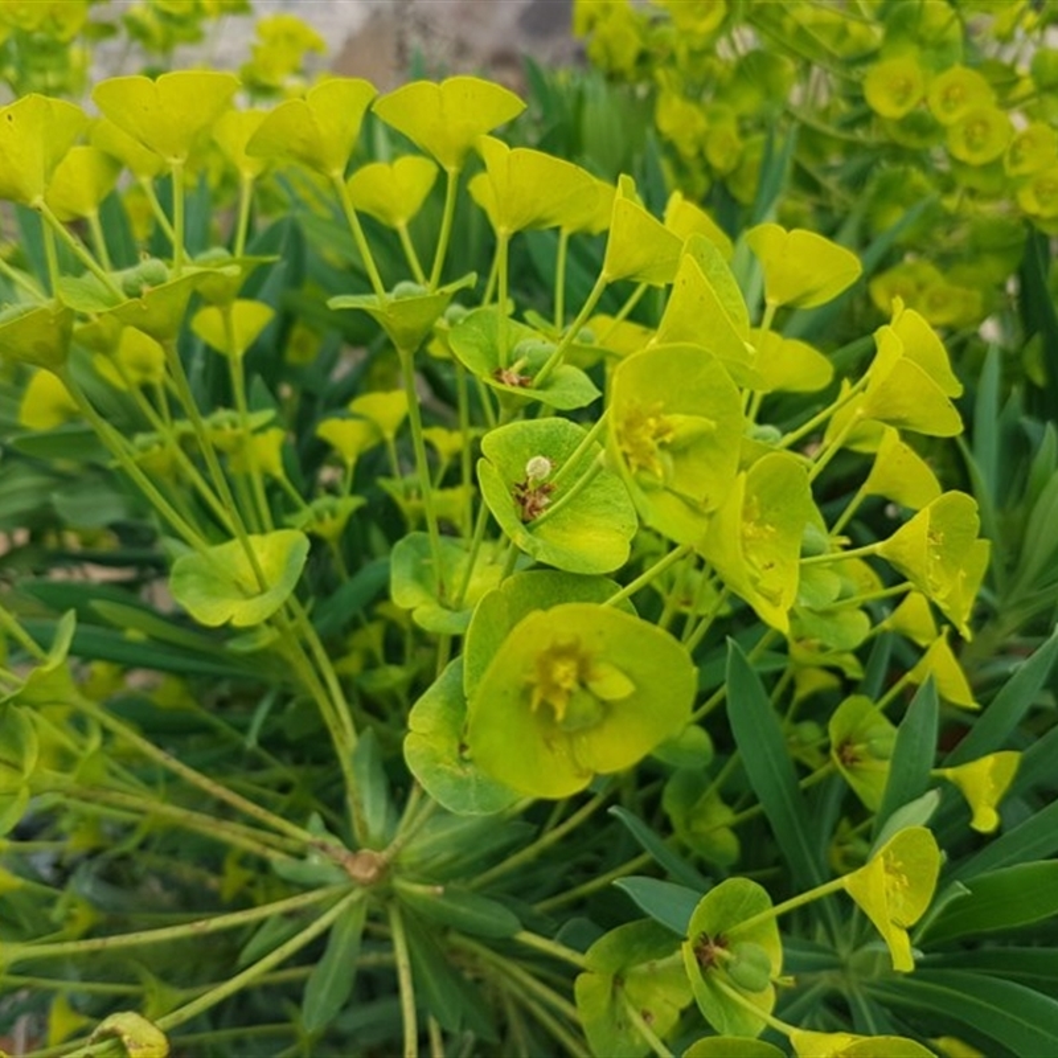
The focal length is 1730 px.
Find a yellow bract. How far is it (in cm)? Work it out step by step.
Position in the image: (448, 115)
Endpoints: (382, 119), (524, 109)
Size in pixels = sqrt((524 - 382)^2 + (119 - 109)^2) = 142 px
Actual size ≈ 1.9 cm
Depth = focal length * actual size / size in pixels = 1730 * 1.9 / 142 = 23.1 cm
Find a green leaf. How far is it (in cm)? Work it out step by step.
Position in the image: (770, 767)
Endpoints: (728, 643), (810, 886)
Size in pixels = sqrt((810 - 728)^2 + (886 - 643)^2) = 256 px
Actual size ≈ 3.9 cm
Depth = focal length * actual size / size in pixels = 1730 * 3.9 / 256 = 26.4 cm
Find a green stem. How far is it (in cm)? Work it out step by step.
Position in the image: (423, 466)
Endpoints: (402, 349), (442, 601)
Size in pixels = sqrt((442 - 402)^2 + (601 - 349)^2) = 255 px
Actual size ≈ 3.4 cm
Depth = focal length * actual size / size in pixels = 1730 * 3.4 / 255 = 23.1 cm
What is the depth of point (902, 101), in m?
0.332
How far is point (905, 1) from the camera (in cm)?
32.2
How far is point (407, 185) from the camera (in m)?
0.254
